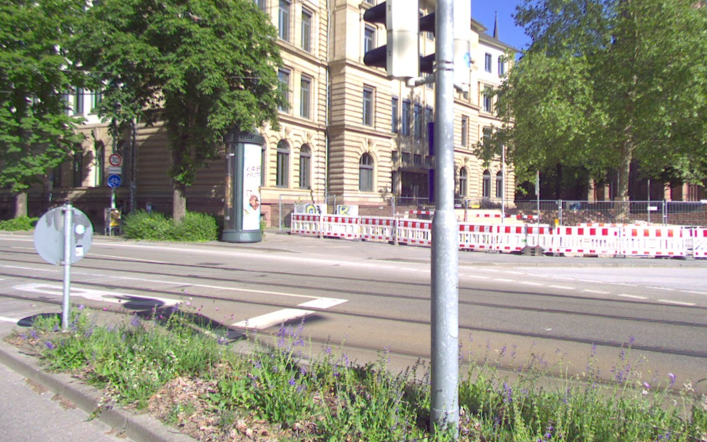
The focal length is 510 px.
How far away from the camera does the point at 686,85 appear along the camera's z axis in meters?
25.0

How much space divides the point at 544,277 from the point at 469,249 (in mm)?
7578

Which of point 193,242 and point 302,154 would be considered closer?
point 193,242

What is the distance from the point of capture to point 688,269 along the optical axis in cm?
1439

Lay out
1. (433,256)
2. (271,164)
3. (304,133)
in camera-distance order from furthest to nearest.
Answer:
(304,133) > (271,164) > (433,256)

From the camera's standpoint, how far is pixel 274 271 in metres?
12.3

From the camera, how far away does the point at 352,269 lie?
12945mm

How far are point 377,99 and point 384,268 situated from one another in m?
26.6

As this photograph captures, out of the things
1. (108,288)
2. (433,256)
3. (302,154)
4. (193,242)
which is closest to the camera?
(108,288)

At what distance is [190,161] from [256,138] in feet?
10.3

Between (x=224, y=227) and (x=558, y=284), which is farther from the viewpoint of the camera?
(x=224, y=227)

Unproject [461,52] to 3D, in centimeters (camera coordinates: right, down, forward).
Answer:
(61, -93, 283)

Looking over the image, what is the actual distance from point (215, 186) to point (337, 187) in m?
9.45

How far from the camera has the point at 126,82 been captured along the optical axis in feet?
63.7

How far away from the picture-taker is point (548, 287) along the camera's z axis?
32.0ft

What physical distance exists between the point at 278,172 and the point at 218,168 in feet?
15.5

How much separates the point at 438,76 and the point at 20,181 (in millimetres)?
31141

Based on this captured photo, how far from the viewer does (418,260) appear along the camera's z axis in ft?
48.9

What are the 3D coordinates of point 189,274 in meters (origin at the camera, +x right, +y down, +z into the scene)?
(-3.54, 1.12, 11.36)

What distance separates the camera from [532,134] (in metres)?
28.2

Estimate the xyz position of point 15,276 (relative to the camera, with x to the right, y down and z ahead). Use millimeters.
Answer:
(-7126, 1118, 11343)

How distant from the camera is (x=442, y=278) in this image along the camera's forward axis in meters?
11.3

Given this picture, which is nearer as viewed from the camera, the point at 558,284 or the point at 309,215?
the point at 558,284
